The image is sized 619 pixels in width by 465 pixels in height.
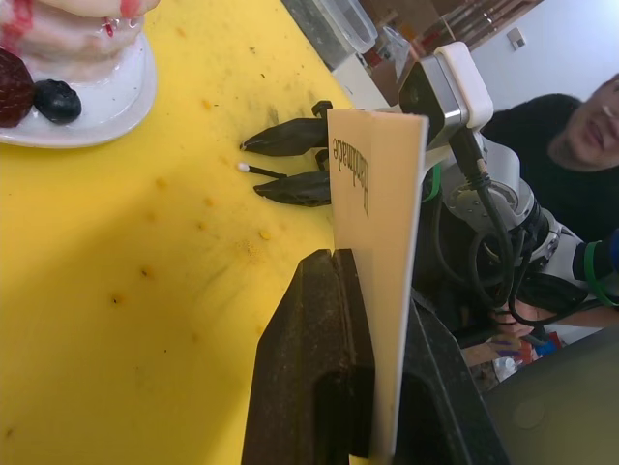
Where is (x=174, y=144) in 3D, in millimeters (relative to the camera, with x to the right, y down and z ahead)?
(-64, -41, 177)

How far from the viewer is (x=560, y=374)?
0.207 metres

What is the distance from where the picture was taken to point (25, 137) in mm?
110

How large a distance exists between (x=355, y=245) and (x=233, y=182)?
135 millimetres

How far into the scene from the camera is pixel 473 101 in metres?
0.189

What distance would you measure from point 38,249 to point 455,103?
18.8 centimetres

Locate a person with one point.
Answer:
(591, 137)

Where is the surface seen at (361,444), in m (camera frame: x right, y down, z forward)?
(0.008, 0.034, 0.061)

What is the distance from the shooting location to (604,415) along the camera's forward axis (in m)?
0.174

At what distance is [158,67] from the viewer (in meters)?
0.189

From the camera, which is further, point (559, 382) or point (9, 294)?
point (559, 382)

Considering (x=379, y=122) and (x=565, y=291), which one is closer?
(x=379, y=122)

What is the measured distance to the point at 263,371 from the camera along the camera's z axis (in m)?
0.061

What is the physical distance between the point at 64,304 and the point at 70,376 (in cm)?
2.1

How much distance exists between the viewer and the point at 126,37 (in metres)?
0.134

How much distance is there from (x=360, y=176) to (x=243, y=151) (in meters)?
0.156

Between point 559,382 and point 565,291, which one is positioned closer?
point 559,382

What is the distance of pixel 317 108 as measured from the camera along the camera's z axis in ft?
0.952
